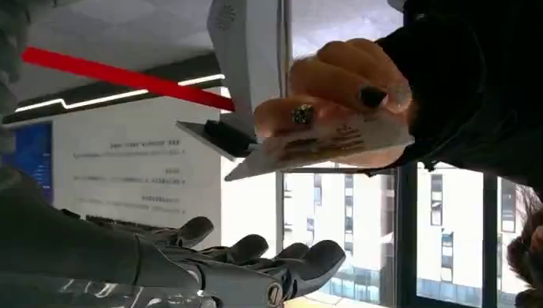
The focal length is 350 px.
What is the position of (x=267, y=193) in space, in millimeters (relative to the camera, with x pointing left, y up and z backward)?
(55, -438, -3821)

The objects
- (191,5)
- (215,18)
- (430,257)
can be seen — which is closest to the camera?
(215,18)

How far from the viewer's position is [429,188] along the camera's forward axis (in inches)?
123.37

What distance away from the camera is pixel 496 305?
284.3 centimetres

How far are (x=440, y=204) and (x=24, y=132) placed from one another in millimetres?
6073

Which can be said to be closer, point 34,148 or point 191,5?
point 191,5

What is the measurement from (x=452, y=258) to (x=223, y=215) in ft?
6.647

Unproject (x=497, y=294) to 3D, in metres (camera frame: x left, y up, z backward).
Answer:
(-1.811, -1.130, -2.844)

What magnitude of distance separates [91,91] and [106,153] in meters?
0.893

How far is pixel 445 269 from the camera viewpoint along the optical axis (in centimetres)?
304.5

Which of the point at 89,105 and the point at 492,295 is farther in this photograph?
the point at 89,105

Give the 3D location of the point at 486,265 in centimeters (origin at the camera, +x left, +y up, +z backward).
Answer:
(-174.7, -91.3, -289.1)

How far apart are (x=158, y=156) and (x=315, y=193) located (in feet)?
5.730

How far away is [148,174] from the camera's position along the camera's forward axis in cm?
371.7

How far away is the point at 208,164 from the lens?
326.3 cm

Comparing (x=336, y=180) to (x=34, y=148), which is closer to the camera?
(x=336, y=180)

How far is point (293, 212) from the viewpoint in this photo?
4.006 metres

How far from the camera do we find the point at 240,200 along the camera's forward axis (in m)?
3.424

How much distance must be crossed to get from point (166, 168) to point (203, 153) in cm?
55.4

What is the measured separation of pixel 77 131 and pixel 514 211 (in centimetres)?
493.2

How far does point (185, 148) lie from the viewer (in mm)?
3426

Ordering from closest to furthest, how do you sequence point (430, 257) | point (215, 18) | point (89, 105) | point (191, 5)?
point (215, 18)
point (191, 5)
point (430, 257)
point (89, 105)

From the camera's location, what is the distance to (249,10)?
4.123ft
